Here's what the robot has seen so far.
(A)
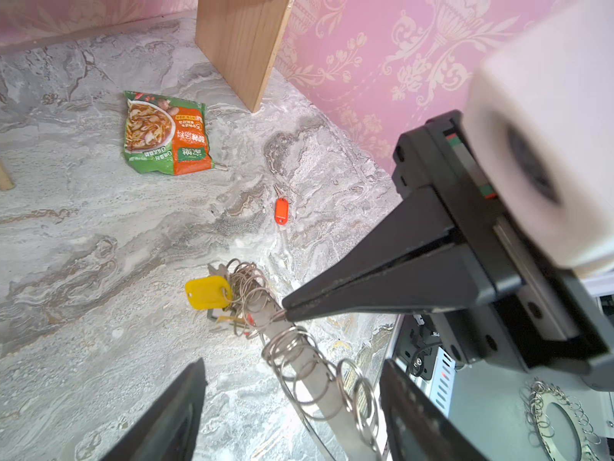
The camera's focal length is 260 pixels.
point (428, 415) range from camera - 7 cm
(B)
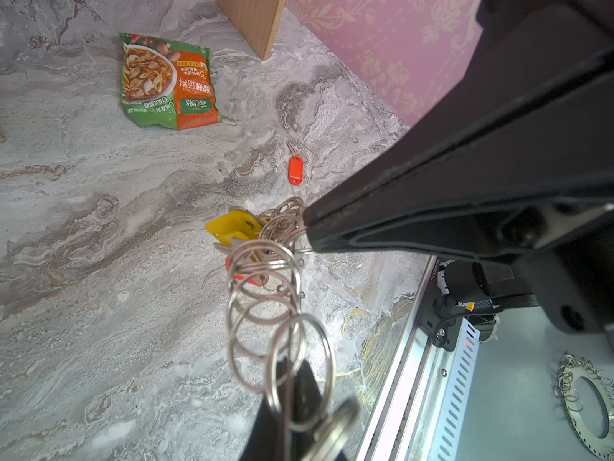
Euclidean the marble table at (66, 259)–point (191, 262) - 12 cm
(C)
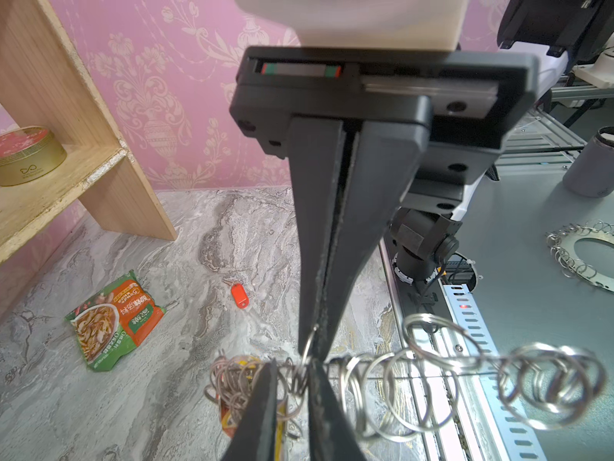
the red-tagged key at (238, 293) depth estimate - 47 cm
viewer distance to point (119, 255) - 54 cm
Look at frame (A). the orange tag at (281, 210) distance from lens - 44 cm
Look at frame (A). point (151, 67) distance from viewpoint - 45 cm
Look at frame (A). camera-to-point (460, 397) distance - 45 cm
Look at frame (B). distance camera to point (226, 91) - 40 cm
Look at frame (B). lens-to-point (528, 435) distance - 42 cm
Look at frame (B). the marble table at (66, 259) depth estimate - 25 cm
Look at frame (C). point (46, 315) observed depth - 45 cm
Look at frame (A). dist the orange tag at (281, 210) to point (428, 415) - 39 cm
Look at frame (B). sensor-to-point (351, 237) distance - 8 cm
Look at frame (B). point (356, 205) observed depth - 8 cm
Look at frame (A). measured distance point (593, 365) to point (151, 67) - 61 cm
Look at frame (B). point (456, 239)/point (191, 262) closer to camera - point (456, 239)
